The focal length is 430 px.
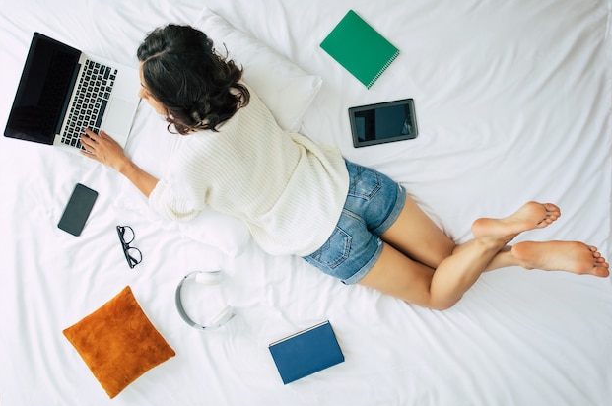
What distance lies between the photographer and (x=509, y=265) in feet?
3.84

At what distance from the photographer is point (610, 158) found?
1290mm

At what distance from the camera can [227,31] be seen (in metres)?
1.37

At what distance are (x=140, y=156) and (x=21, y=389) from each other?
0.84 metres

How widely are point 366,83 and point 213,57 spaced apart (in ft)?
1.91

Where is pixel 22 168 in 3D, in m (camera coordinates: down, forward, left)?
(-0.12, 1.47, 0.97)

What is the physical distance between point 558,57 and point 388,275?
0.85 metres

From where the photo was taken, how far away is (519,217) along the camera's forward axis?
1033mm

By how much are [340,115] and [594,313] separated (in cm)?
96

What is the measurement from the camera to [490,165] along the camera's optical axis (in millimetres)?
1331

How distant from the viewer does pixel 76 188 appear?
1427mm

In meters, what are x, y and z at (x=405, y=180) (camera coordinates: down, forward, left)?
(-0.07, 1.36, -0.32)

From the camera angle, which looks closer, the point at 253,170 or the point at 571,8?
the point at 253,170

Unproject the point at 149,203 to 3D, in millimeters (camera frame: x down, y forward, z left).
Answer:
(2, 1311, 478)

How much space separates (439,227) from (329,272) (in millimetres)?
382

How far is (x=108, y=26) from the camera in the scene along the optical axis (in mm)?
1479

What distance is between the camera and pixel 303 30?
1.41 metres

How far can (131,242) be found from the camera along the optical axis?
1.41 m

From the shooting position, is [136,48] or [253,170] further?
[136,48]

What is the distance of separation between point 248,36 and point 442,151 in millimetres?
720
